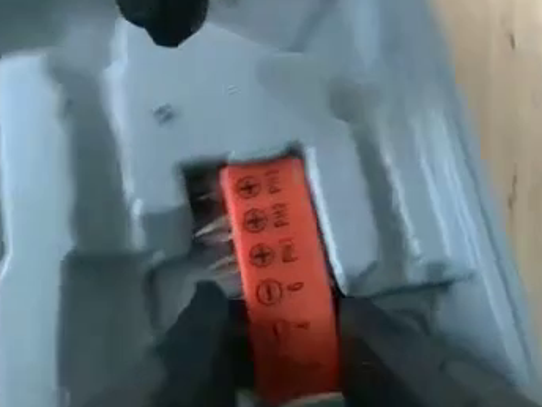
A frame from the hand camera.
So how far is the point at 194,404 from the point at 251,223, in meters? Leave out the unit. 0.043
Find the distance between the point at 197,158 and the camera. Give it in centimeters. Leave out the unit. 9.9
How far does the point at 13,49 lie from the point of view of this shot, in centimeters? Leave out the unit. 10.4
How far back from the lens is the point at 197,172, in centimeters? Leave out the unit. 10.1
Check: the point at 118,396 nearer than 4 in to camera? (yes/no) yes
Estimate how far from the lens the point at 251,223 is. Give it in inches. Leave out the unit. 3.9
